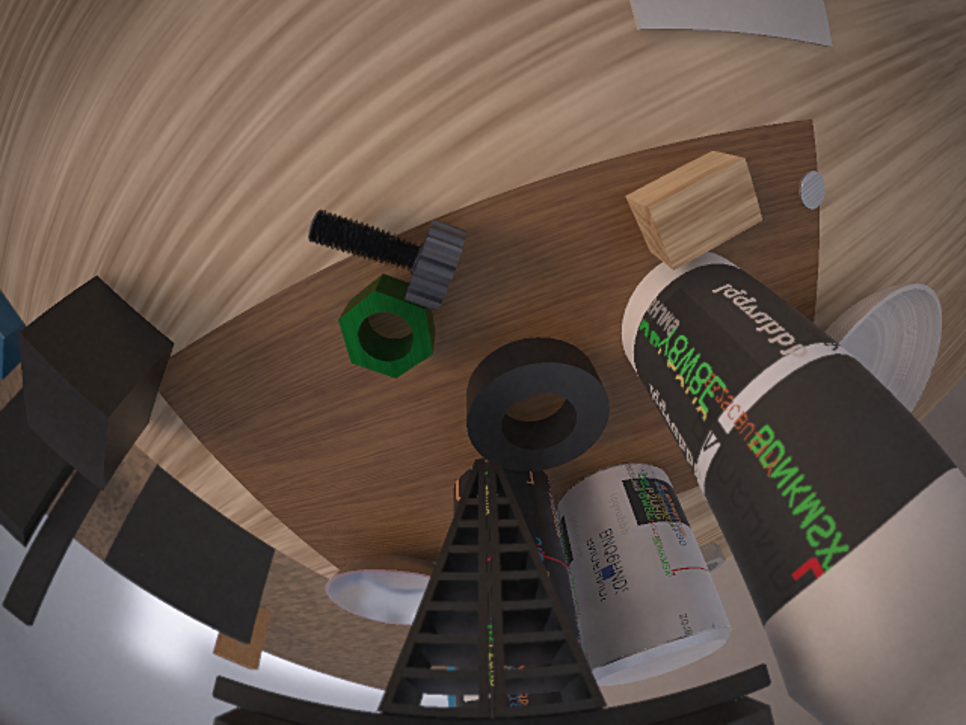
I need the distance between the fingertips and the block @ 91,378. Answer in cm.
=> The gap is 16.6 centimeters.
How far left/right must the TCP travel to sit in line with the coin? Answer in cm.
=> Should be 14.6 centimeters to the right.
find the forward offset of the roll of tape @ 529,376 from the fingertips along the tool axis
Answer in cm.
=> About 3.9 centimeters.
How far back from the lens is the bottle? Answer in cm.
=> I'd say 5.9 centimeters.
